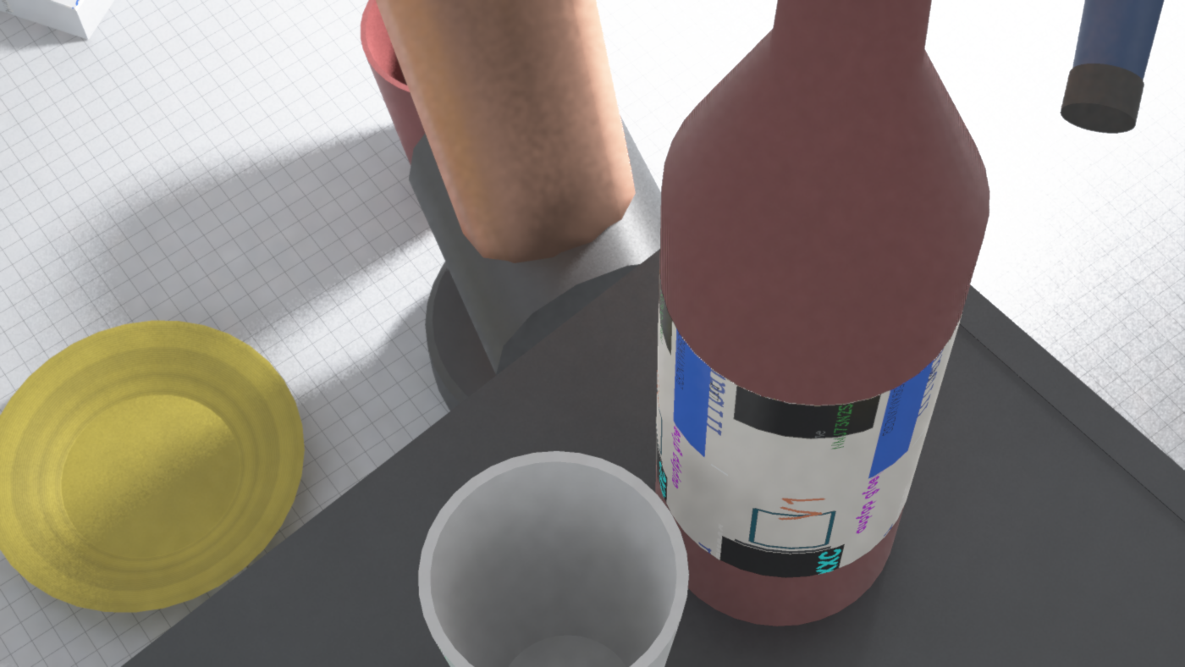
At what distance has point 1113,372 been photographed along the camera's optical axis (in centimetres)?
97.3

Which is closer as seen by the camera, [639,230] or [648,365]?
[648,365]

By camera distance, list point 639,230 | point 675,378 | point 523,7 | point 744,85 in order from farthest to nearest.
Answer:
point 639,230 → point 523,7 → point 675,378 → point 744,85

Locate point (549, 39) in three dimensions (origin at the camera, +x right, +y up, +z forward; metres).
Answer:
(-0.016, 0.108, 0.699)

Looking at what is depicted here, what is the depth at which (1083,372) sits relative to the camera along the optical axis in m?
0.974

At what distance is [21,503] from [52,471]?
0.024 m

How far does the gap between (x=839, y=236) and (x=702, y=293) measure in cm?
4.1

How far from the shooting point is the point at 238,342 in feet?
3.181

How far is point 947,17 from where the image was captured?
1.086m

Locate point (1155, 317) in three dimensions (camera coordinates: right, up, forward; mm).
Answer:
(292, 8, 988)

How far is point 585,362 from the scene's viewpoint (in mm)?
633

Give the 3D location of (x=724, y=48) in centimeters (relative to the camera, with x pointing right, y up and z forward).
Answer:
(7.5, 16.1, 107.8)

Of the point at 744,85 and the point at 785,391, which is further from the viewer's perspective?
the point at 785,391

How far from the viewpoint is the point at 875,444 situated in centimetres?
48.3

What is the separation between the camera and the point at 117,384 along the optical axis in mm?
973

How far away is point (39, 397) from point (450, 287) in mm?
214

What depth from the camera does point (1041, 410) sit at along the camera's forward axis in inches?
24.43

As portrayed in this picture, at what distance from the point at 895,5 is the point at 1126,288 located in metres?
0.673

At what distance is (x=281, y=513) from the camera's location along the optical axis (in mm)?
923

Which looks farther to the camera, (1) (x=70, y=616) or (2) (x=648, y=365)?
(1) (x=70, y=616)

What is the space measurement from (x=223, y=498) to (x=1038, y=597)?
1.573 feet

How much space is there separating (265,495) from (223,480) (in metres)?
0.028

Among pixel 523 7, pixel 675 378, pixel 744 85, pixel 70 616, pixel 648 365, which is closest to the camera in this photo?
pixel 744 85
